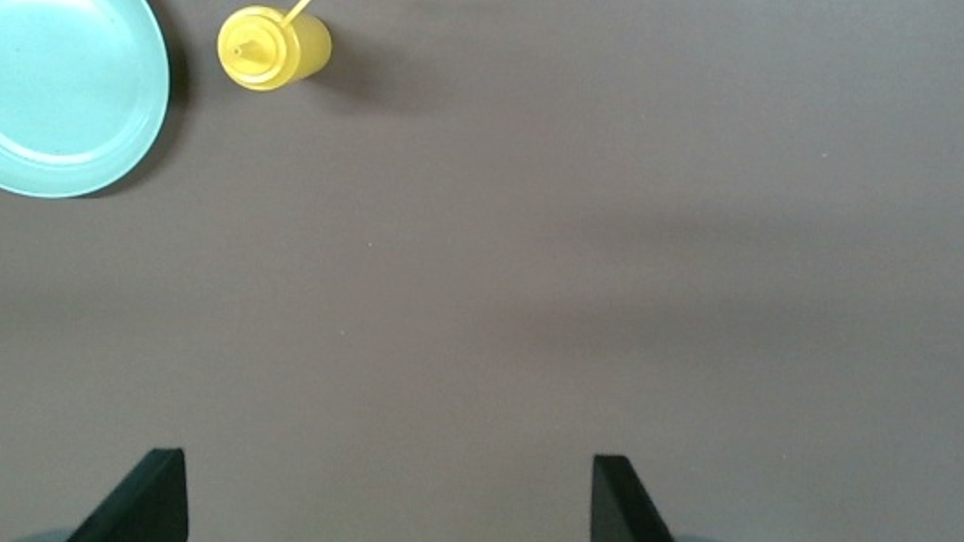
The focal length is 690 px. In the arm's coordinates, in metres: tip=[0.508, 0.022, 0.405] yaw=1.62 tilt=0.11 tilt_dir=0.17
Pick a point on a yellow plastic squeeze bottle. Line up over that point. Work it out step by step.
Yellow plastic squeeze bottle: at (270, 49)
Going straight down, the gripper lands at: (415, 176)
Error right in the picture ≈ -0.078 m
Error up in the picture ≈ 0.100 m
Picture right, in the arm's axes = (cos(yaw), sin(yaw)) = (cos(1.62), sin(1.62)) = (-0.049, 0.999)
Picture up, in the arm's axes = (-sin(yaw), cos(yaw)) = (-0.999, -0.049)
Move = error right · picture right + error up · picture up = -0.078 · (-0.049, 0.999) + 0.100 · (-0.999, -0.049) = (-0.096, -0.083) m
Goal = tip + move = (0.508, 0.022) + (-0.096, -0.083) = (0.412, -0.061) m
Distance to move = √((-0.096)² + (-0.083)²) = 0.127 m
Lined up to begin with (within 0.02 m)? 0.127 ≥ 0.02, so no
